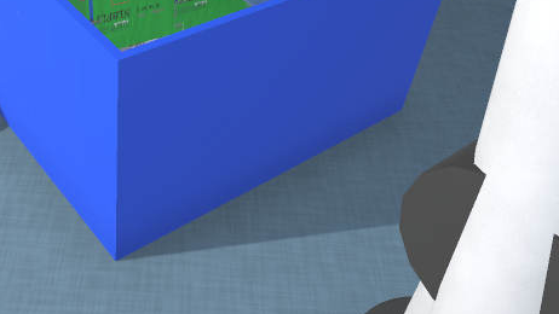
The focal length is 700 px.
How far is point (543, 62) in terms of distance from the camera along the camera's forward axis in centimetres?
24.2

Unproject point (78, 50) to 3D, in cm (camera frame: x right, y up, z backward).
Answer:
(-11.5, 6.1, -38.8)

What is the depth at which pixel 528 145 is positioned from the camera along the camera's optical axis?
25.6 cm

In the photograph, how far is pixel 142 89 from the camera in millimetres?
382

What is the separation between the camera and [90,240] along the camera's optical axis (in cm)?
48.0

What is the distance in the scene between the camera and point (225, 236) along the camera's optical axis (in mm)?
503

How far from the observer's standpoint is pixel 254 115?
0.478 meters

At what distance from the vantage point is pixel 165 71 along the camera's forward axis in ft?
1.266

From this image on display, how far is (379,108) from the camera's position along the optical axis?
1.989 ft

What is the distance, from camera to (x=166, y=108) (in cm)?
40.7
